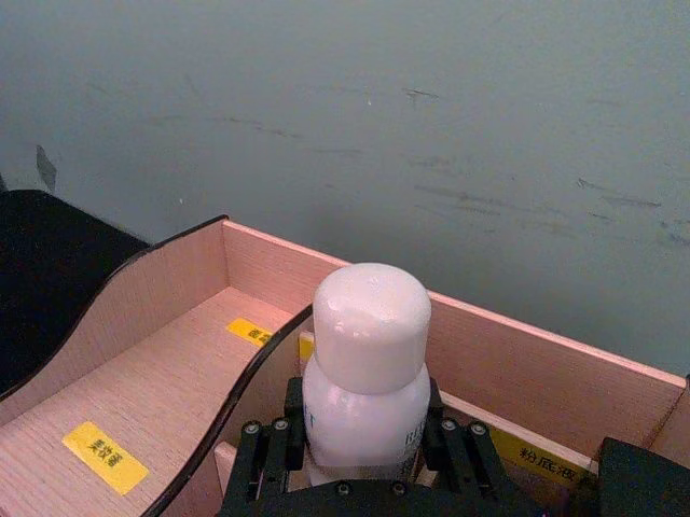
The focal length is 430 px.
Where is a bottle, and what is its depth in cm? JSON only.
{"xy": [364, 382], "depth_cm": 11.7}
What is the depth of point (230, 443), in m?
0.19
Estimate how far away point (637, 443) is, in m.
0.19
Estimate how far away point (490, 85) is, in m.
0.24
